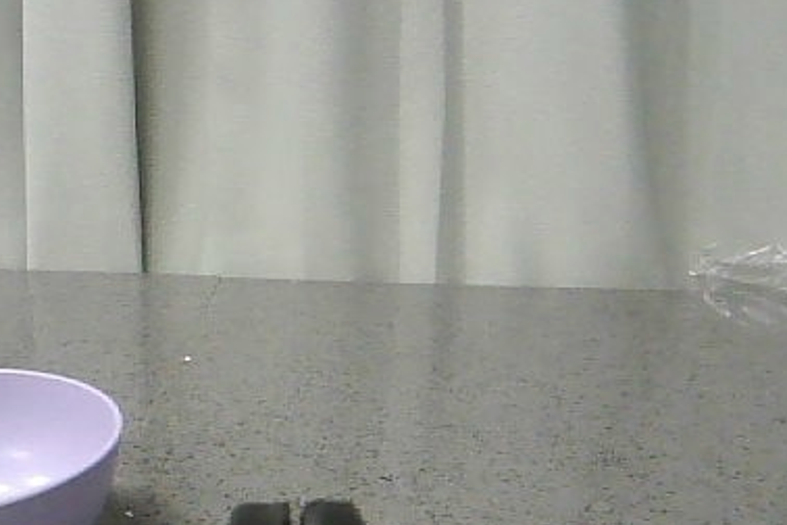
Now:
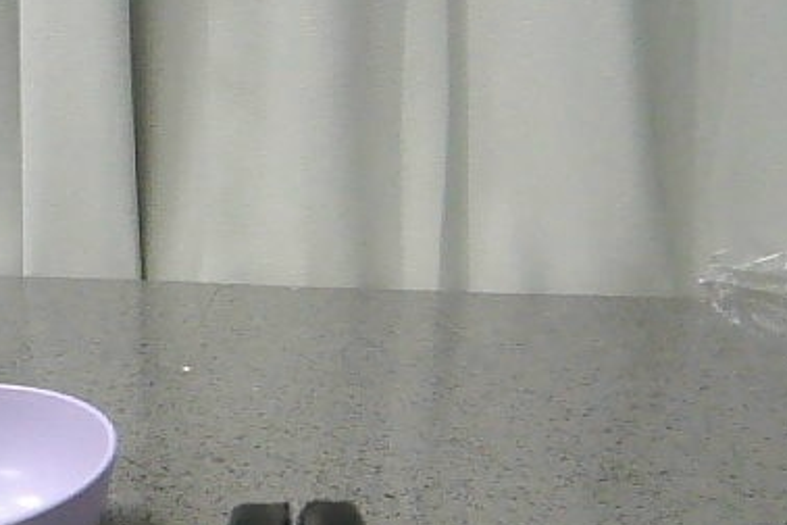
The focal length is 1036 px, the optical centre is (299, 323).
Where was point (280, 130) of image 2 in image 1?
[279, 125]
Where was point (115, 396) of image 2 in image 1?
[118, 385]
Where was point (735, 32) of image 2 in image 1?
[726, 29]
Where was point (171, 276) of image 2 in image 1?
[172, 269]
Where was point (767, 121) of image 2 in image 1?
[757, 117]
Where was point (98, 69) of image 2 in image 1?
[101, 66]
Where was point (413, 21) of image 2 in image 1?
[409, 19]
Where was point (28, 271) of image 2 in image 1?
[31, 265]
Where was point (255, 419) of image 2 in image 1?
[255, 406]
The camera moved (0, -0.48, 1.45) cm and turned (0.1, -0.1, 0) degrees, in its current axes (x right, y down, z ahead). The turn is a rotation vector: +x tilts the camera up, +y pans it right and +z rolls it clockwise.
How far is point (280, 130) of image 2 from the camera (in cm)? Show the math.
In image 1: (279, 125)
Lens distortion: small
With the camera's turn undone = (279, 125) rotated by (-0.1, 0.1, 0) degrees = (281, 127)
Disparity in y = 127 - 130 = -3 px, too small to triangulate
Depth ≈ 79.4 cm
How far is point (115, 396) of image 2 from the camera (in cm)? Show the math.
In image 1: (118, 385)
Lens distortion: small
With the camera's turn undone = (118, 385) rotated by (-0.1, 0.1, 0) degrees = (120, 387)
Disparity in y = 387 - 396 = -9 px, too small to triangulate
Depth ≈ 57.5 cm
